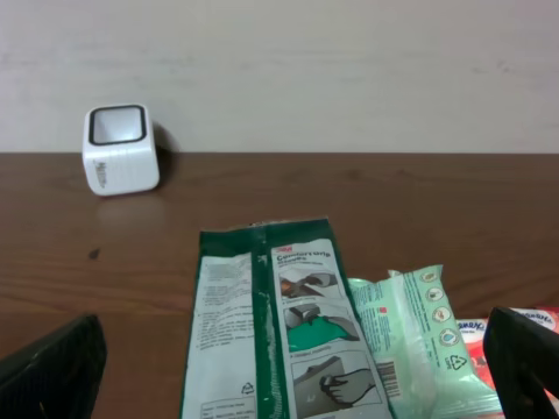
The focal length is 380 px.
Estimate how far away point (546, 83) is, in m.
0.554
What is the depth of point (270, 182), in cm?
53.0
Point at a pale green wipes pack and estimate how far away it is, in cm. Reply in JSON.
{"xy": [434, 385], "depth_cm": 22.7}
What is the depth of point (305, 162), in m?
0.584
